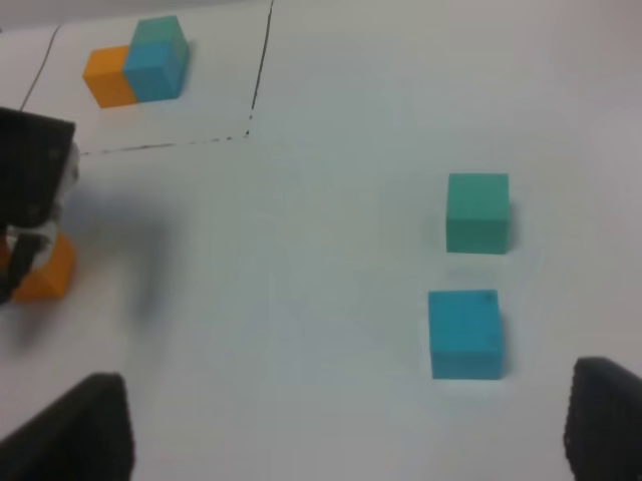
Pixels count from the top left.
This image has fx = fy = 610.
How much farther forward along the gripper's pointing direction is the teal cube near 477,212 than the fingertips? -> 26.8 cm
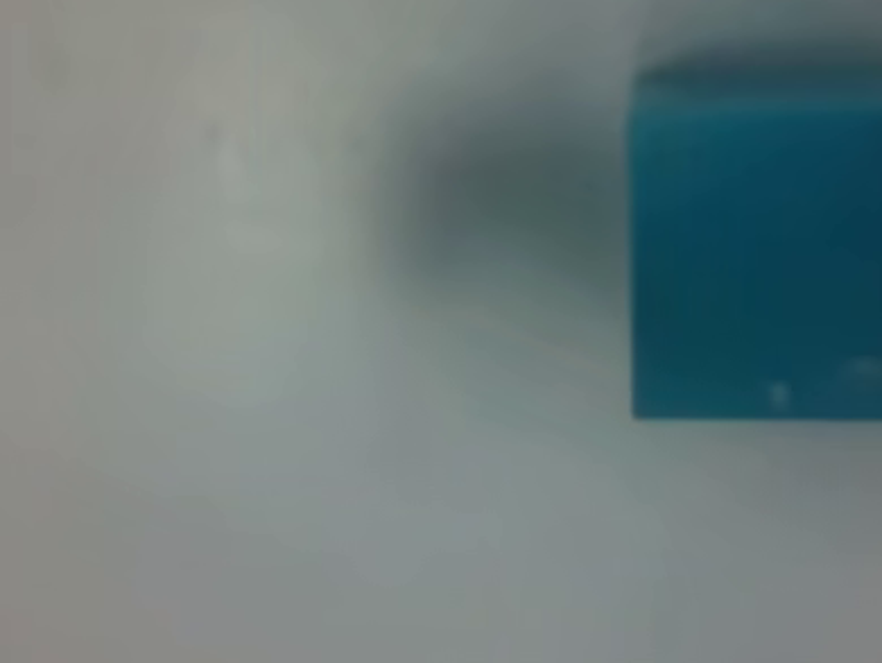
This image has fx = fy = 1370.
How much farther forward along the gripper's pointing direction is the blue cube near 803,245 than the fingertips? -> 5.3 cm
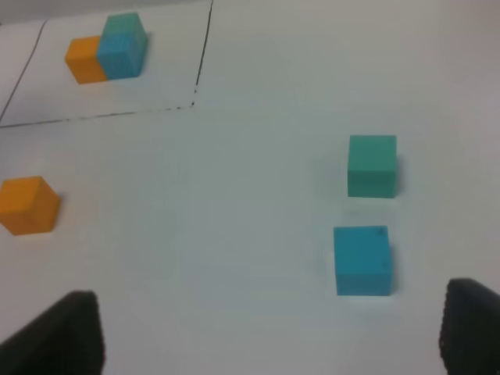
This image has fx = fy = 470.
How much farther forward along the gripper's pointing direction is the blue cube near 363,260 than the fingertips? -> 20.0 cm
